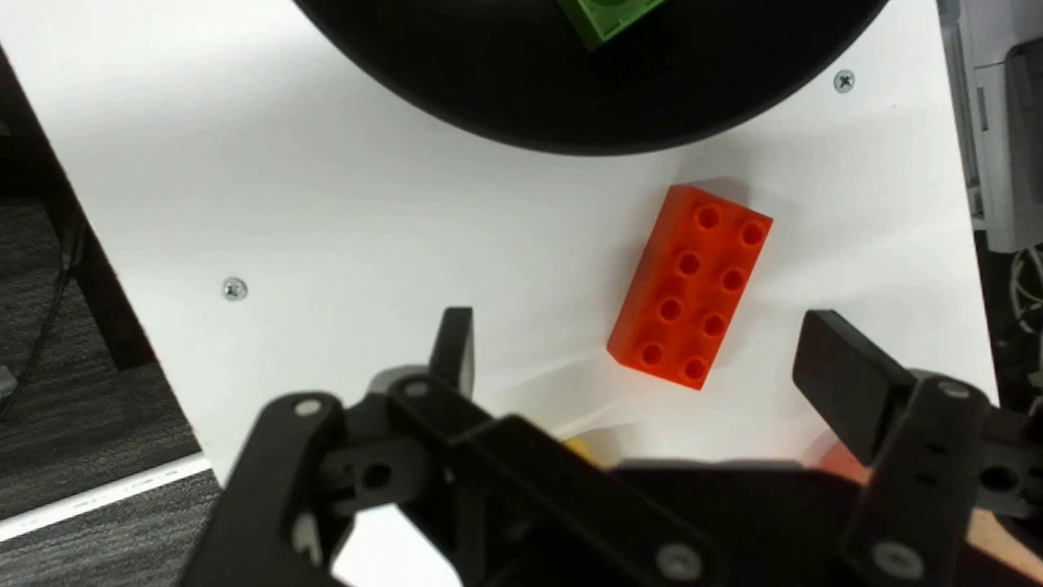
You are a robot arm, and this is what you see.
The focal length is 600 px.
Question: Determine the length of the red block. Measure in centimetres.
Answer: 6.1

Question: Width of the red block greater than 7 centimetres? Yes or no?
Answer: no

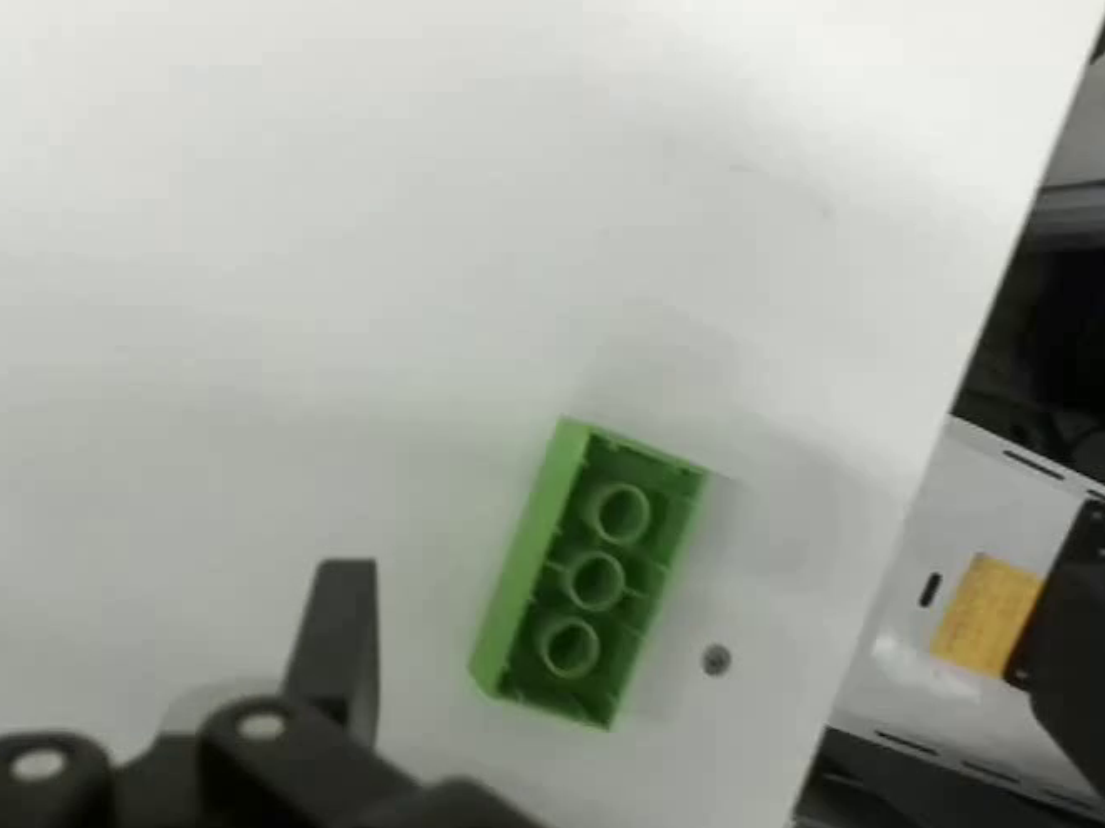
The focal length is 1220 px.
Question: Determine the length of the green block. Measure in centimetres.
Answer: 6.5

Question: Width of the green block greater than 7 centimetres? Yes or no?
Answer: no

